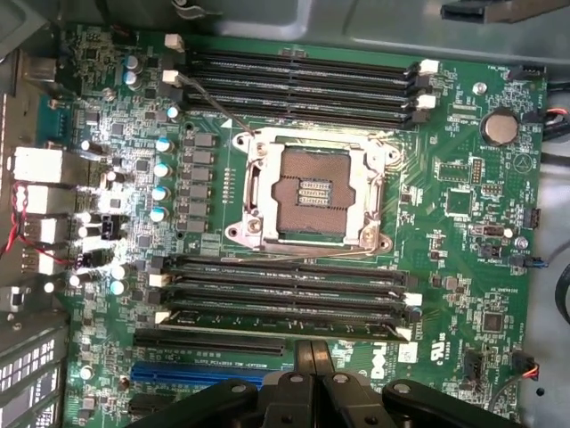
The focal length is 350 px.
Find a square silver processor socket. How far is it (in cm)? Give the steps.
Pixel: (309, 194)
Edges: (244, 187), (381, 198)
Span in pixels = sqrt((381 - 244)^2 + (198 - 187)^2) = 137 px
True span ≈ 8.4 cm
Depth = focal length * true span / span in pixels = 350 * 8.4 / 137 = 21.5 cm
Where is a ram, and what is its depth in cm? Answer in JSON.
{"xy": [285, 318], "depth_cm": 21.4}
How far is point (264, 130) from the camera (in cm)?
21.5
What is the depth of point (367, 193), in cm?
21.5
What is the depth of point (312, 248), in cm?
21.6
